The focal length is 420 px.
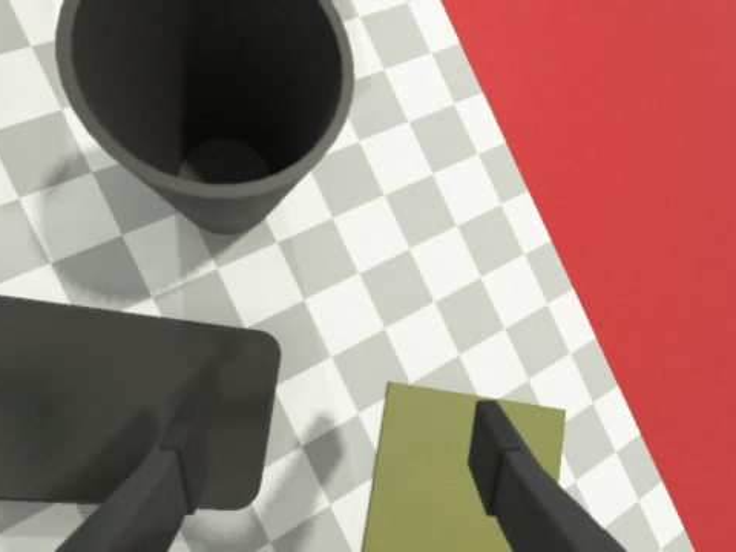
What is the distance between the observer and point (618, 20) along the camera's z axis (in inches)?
56.16

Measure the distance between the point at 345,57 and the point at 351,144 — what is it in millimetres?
104

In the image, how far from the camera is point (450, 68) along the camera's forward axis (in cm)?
22.8

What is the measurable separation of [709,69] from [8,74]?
6.529ft

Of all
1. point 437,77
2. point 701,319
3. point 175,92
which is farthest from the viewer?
point 701,319

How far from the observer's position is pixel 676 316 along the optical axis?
1.386m

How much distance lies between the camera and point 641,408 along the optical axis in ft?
4.304

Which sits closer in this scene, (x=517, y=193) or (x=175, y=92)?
(x=175, y=92)

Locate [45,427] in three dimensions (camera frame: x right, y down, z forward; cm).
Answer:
(-12.3, 5.7, 14.9)

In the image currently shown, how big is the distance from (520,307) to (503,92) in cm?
121.7

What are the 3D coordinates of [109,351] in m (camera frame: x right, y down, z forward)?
(-0.103, 0.030, 0.158)

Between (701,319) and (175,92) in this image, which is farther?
(701,319)

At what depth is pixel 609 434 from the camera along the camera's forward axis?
9.34 inches

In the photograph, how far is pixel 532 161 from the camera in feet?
4.179

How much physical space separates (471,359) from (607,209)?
4.382ft

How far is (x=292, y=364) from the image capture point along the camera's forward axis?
0.188 meters

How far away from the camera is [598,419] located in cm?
23.6

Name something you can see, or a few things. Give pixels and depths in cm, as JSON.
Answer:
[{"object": "tile", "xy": [436, 473], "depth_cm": 20.2}, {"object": "phone", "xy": [42, 397], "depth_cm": 14.9}, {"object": "cup", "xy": [209, 95], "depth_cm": 15.2}]
